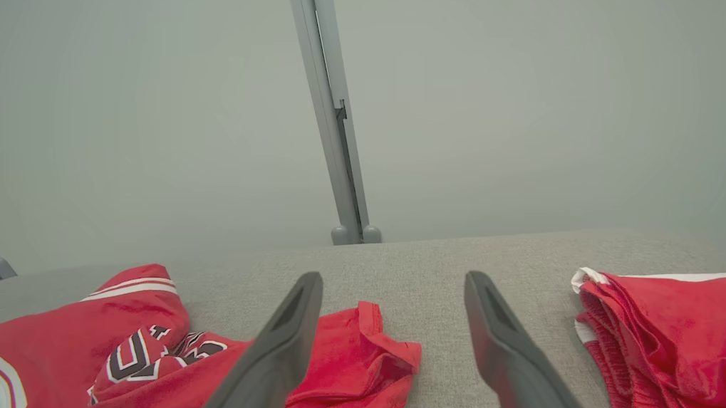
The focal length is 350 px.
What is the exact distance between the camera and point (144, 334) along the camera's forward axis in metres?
0.260

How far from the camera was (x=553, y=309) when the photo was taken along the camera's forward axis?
0.284m

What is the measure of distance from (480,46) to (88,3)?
0.706m

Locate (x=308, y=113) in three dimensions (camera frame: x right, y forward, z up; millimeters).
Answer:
(-106, 716, 172)

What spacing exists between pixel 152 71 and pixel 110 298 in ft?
1.877

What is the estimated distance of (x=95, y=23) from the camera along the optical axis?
0.709 m

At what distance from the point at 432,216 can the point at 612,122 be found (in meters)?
0.369

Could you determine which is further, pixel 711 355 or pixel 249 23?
pixel 249 23

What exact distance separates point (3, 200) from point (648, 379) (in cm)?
128.5

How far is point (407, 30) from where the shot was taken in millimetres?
623

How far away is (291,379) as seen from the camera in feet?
0.254

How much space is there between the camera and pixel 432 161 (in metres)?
0.701

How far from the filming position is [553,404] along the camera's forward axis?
2.35 inches

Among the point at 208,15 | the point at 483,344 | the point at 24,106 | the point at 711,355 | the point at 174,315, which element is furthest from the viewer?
the point at 24,106

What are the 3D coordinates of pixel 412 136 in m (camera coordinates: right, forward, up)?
(0.094, 0.689, 0.128)

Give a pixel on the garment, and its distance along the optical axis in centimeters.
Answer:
[110,385], 21.6 centimeters

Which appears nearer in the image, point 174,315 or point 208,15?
point 174,315

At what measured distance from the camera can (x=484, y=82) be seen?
630 mm
